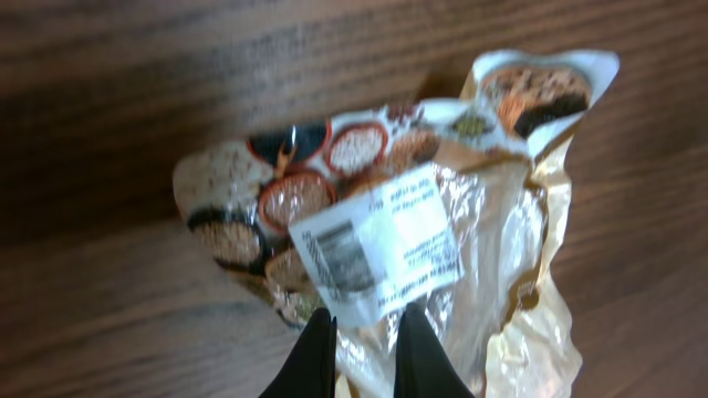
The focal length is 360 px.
Given the point at (169, 23) and the point at (632, 108), the farther one from the lens is the point at (632, 108).
Between the point at (331, 24) and the point at (169, 23), the distance is 4.9 cm.
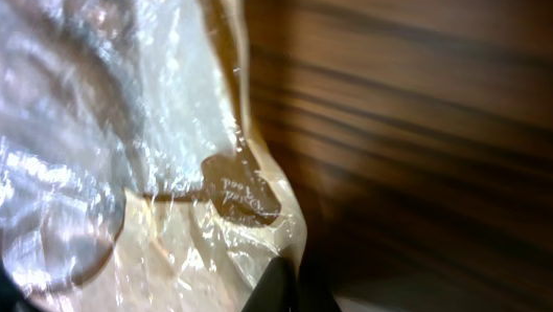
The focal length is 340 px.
Given the point at (81, 205) and the point at (199, 274), the farther one from the lens is the point at (81, 205).
Between the point at (192, 281) and the point at (81, 205), the distance is 7.3 cm.
